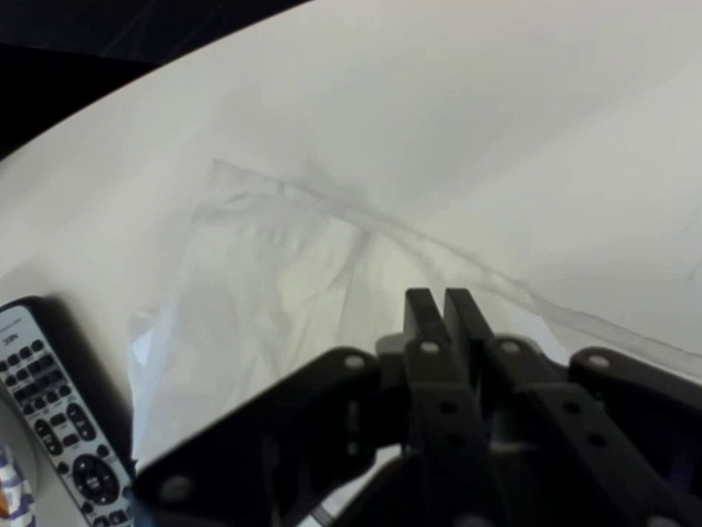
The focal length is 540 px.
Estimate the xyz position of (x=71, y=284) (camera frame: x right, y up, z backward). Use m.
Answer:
(-0.144, -0.011, -0.273)

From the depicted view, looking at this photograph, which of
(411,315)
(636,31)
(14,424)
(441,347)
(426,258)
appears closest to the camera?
(441,347)

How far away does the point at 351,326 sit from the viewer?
225 mm

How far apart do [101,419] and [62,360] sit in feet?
0.115

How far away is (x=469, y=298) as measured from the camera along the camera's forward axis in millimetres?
158

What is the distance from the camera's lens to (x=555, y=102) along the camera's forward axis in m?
0.190

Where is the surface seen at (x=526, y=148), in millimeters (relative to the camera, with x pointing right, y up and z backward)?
(63, 42, -196)

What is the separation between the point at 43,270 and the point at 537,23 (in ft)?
0.843

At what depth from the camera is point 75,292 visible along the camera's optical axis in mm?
273

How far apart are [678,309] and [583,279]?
33 millimetres

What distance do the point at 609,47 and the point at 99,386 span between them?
10.62 inches

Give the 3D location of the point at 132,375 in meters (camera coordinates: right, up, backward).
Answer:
(-0.102, -0.052, -0.248)

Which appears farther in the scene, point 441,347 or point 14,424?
point 14,424

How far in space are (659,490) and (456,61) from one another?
16.0cm

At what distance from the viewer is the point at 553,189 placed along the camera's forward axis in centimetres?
19.6

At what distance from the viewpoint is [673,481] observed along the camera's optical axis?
0.107 m

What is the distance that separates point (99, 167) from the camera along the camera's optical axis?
25.2 centimetres

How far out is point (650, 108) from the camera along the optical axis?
18.2cm

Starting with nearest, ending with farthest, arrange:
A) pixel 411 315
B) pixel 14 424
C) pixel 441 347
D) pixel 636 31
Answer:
pixel 441 347, pixel 411 315, pixel 636 31, pixel 14 424

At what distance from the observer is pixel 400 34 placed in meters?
0.200

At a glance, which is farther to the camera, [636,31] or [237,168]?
[237,168]

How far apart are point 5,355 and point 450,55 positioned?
0.838 feet
